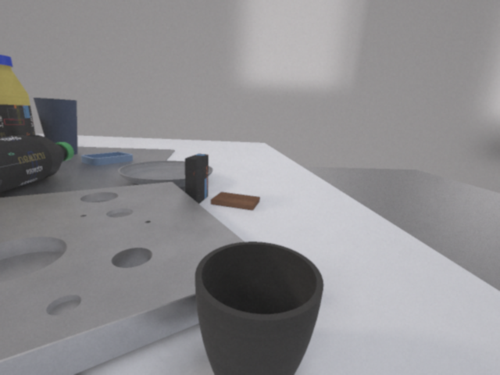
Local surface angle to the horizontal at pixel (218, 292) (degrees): 82
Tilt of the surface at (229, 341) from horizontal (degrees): 86
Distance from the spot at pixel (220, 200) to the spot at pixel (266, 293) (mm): 184
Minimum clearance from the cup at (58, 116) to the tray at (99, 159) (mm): 83
